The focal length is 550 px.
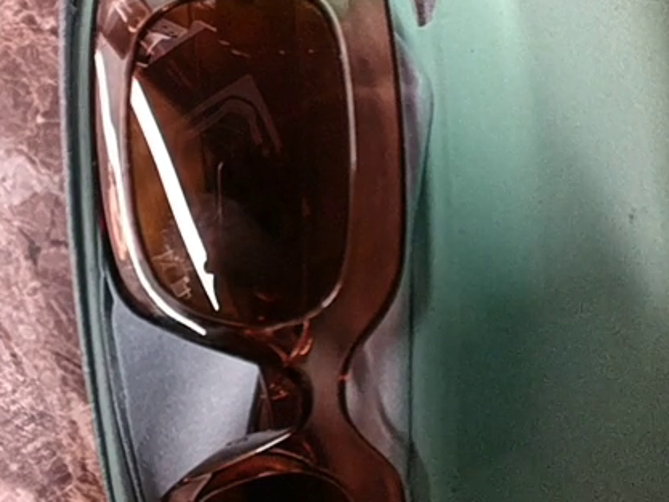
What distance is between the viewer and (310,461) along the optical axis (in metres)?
0.09

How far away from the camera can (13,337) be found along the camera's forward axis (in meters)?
0.10

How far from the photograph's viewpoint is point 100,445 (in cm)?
10.2

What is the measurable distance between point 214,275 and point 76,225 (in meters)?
0.04

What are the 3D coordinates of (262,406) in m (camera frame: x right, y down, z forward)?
(-0.012, 0.025, 0.087)

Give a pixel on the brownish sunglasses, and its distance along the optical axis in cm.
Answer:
[265,287], 8.4 cm

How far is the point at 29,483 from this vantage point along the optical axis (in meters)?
0.10

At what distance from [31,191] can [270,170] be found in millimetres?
51

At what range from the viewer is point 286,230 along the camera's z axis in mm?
84

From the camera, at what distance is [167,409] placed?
8.7 centimetres

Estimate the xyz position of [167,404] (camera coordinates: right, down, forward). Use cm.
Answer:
(-2.8, 2.6, 8.7)

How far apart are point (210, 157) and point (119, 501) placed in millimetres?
76

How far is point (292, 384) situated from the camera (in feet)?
0.28

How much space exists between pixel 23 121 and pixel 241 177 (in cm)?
5.1

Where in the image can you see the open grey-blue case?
(586, 255)

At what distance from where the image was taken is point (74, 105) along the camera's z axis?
0.10 m
